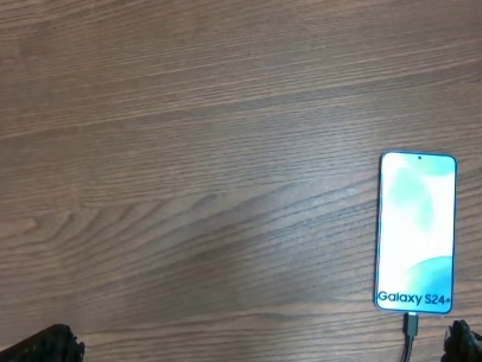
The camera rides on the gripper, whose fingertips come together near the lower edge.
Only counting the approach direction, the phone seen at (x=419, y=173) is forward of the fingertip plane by 293 mm.
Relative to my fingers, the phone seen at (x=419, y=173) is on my right.
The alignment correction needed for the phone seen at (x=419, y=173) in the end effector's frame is 154 mm to the right and 65 mm down.
